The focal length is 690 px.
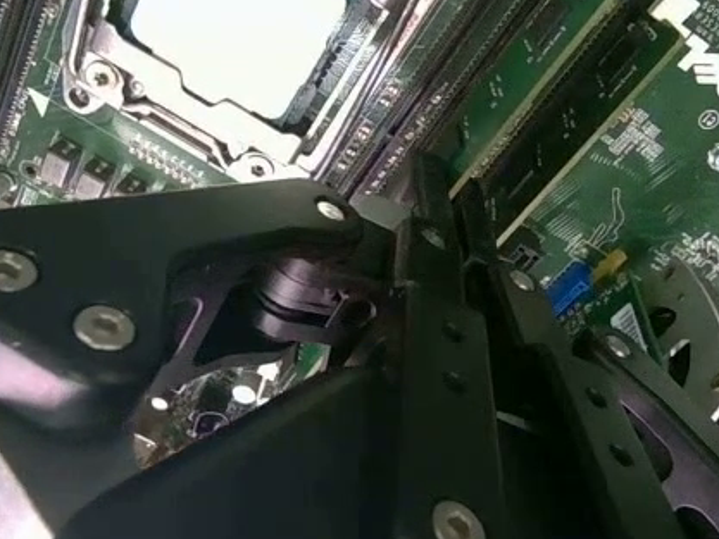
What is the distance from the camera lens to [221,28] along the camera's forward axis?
0.529 ft

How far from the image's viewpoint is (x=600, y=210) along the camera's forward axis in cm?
18.2

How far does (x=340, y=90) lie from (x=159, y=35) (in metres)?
0.046

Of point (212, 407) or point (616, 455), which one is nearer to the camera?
point (616, 455)

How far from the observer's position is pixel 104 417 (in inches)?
2.88

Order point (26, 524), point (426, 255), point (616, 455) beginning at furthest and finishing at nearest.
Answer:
point (426, 255) → point (616, 455) → point (26, 524)

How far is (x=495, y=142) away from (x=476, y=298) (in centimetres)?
4.5

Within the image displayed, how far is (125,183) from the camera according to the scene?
7.75 inches

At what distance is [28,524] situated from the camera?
2.64 inches

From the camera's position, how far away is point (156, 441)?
0.799ft

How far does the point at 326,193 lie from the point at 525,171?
0.196 ft

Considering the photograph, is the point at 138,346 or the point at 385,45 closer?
the point at 138,346

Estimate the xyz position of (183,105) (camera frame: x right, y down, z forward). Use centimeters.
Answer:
(-4.6, -4.3, 17.7)

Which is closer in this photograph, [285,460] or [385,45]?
[285,460]

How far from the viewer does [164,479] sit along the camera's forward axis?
6.6cm

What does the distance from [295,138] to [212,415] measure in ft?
0.370

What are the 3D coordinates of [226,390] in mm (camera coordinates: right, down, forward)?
(-46, 42, 241)

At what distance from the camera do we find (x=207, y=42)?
0.164m

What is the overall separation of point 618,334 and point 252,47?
10.6 centimetres

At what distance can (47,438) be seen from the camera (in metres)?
0.072

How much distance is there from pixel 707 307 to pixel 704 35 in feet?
0.208

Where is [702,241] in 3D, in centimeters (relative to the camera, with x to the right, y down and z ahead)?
(9.4, -0.8, 18.3)

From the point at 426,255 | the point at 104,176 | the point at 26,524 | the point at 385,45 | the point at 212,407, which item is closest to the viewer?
the point at 26,524
